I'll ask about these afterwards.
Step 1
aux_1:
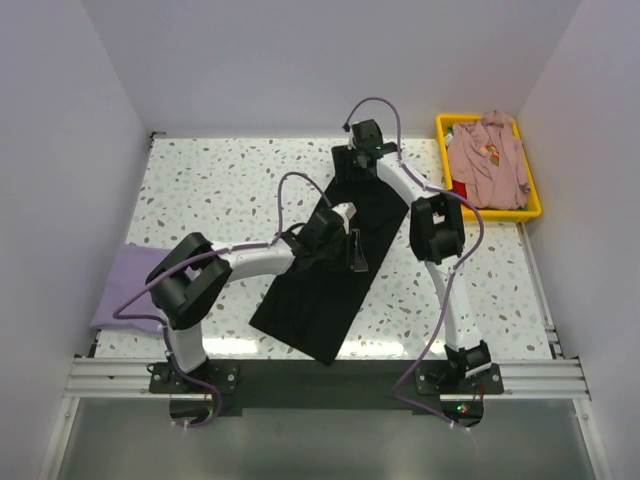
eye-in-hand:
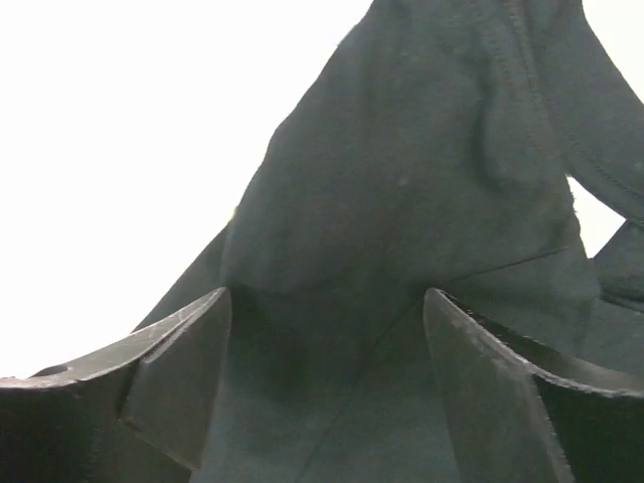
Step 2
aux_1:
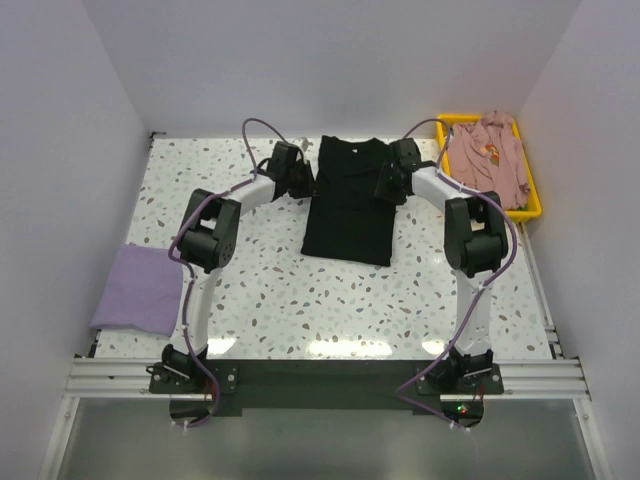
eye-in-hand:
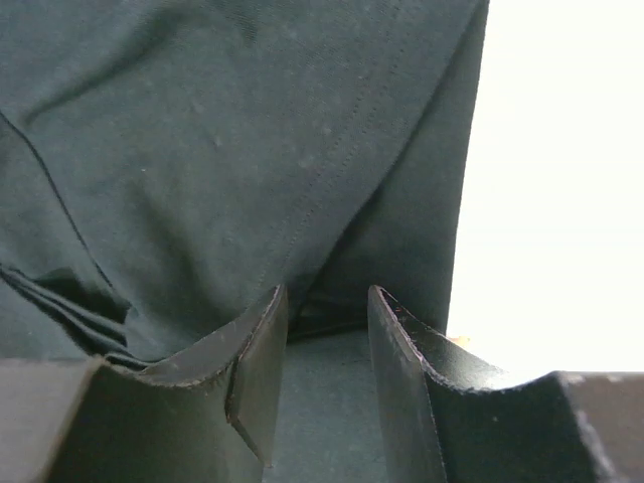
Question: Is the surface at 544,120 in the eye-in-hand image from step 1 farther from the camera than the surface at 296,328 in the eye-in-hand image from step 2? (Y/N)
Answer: N

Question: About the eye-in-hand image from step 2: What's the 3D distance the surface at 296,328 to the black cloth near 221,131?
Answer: 7.9 centimetres

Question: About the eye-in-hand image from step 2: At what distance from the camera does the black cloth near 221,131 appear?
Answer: 13.7 centimetres

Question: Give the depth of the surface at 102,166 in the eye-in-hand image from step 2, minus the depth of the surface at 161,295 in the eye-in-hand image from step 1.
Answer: -2.3 centimetres

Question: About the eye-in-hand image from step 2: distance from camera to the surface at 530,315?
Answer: 14.2 centimetres

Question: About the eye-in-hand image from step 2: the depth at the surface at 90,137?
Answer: 14.8 centimetres

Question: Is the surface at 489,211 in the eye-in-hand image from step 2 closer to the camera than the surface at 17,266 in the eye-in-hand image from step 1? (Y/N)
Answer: Y

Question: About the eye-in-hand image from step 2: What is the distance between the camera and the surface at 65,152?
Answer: 15.2 centimetres

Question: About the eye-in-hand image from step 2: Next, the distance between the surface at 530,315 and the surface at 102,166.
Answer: 16.9 centimetres

